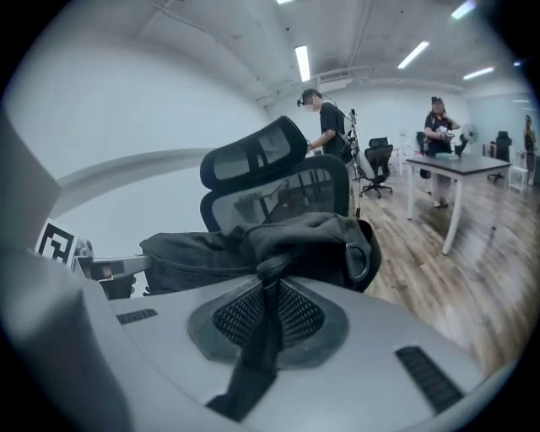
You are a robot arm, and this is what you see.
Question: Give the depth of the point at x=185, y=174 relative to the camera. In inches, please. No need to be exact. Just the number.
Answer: 44

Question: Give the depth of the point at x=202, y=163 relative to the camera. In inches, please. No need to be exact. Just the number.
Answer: 15

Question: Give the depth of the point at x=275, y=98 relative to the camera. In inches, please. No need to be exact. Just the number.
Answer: 121

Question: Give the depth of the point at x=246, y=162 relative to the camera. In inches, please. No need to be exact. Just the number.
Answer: 15

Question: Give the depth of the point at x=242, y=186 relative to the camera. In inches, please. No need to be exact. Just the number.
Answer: 16

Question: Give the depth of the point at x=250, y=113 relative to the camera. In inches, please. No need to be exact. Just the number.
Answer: 98

